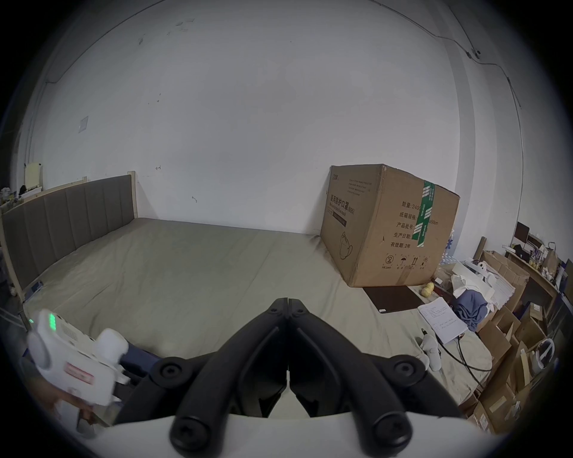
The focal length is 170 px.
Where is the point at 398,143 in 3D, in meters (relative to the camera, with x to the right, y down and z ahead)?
(0.866, -0.661, 1.012)

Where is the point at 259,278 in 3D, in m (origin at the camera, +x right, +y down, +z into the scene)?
(-0.102, 0.190, 0.629)

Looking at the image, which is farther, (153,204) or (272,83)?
(153,204)

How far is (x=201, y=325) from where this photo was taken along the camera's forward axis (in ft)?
1.23

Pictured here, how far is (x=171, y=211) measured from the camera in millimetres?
1097

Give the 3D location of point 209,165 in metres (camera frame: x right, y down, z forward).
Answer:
(-0.519, -0.432, 1.019)

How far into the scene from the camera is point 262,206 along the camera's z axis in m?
1.14

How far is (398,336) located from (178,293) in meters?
0.72

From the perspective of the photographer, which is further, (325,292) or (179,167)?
(179,167)

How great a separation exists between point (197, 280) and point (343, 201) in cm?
75.6

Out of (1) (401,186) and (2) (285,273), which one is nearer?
(1) (401,186)

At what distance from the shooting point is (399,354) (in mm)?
324

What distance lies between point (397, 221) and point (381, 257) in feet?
0.51

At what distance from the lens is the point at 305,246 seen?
0.98 meters

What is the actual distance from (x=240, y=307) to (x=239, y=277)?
0.16 m

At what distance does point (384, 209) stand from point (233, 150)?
3.099 ft

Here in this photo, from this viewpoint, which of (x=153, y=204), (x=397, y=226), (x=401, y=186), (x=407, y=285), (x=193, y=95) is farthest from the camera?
(x=153, y=204)

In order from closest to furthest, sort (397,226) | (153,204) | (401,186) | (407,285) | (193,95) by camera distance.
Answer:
(401,186) → (397,226) → (407,285) → (193,95) → (153,204)

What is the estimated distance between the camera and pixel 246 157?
3.355ft

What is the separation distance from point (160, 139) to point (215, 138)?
1.532 feet

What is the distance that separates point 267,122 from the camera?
951 millimetres

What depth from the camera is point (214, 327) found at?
0.38 meters

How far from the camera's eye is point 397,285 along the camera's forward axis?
665 mm
